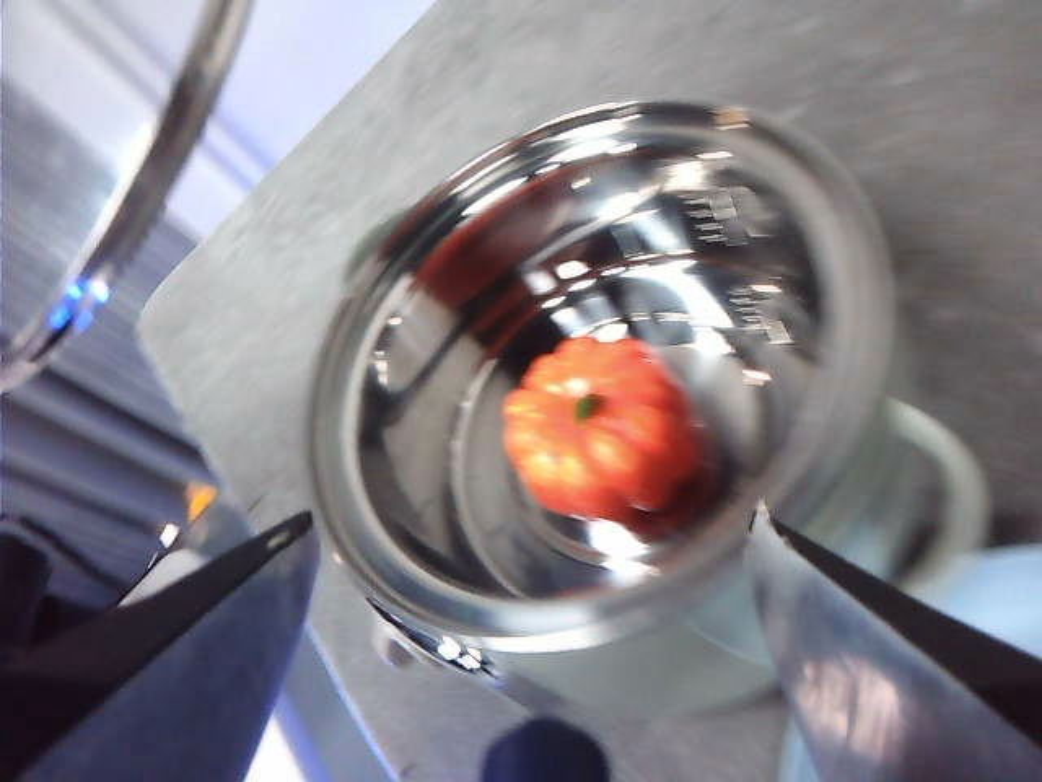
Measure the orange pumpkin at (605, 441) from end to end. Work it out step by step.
Real size ≈ 8.0 cm
Opposite edges: (547, 354), (652, 511)
Size in the image = sqrt((652 - 547)^2 + (511 - 354)^2) = 189 px
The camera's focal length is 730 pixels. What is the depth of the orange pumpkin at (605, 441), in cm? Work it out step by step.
Depth = focal length * real size / size in the image = 730 * 8.0 / 189 = 30.9 cm
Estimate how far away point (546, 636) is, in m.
0.221
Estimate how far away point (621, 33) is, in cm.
59.3
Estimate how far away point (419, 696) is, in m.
0.390
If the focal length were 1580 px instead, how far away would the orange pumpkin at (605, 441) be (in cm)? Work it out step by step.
Depth = focal length * real size / size in the image = 1580 * 8.0 / 189 = 66.9 cm
